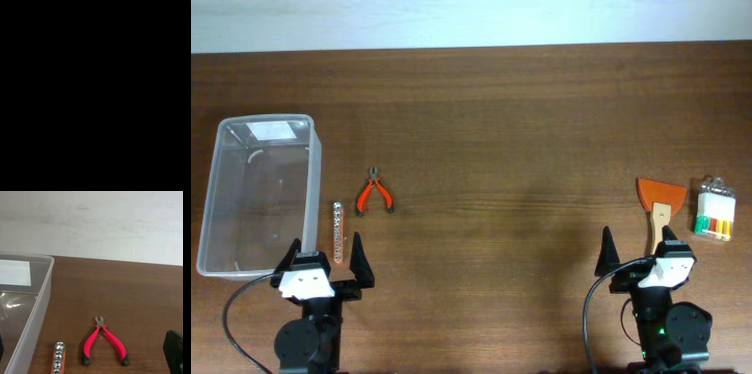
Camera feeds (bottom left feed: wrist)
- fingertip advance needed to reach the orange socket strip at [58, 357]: 108 mm
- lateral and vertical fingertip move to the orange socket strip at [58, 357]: 38 mm left; 146 mm down
